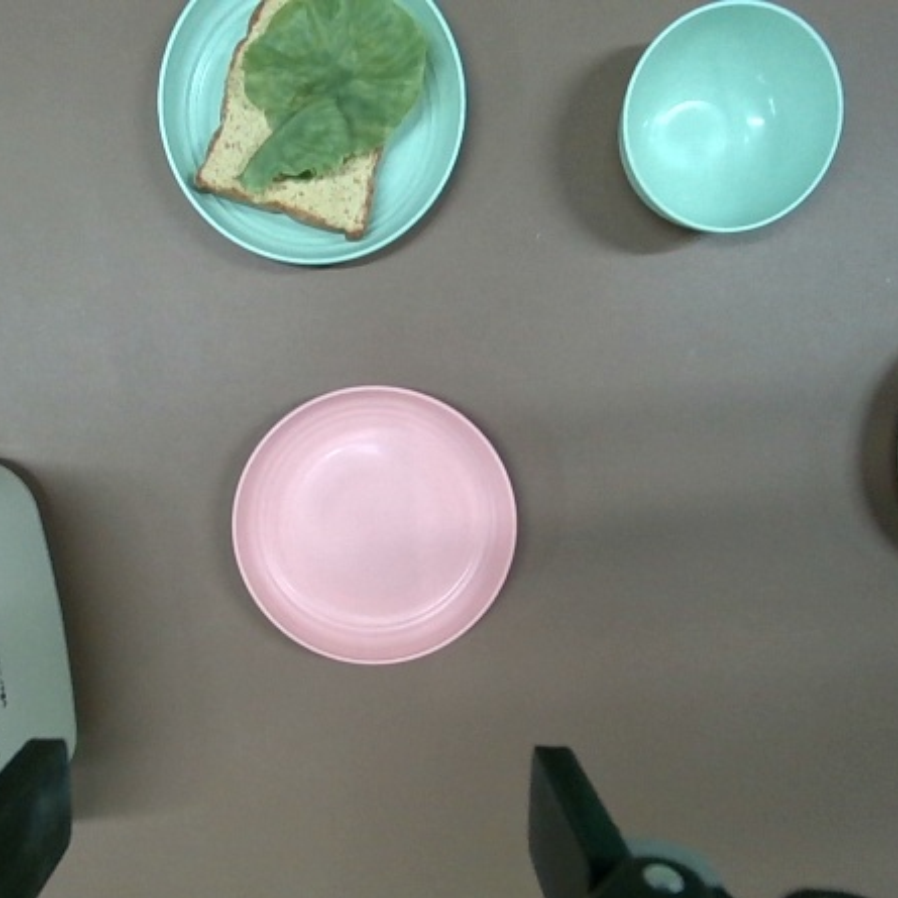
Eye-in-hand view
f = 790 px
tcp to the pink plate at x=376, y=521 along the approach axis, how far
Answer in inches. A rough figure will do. 16 in along the approach axis.
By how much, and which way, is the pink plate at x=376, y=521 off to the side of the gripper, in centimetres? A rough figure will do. Looks like 3 cm to the right.
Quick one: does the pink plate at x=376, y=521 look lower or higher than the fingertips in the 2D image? The pink plate at x=376, y=521 is higher in the 2D image.
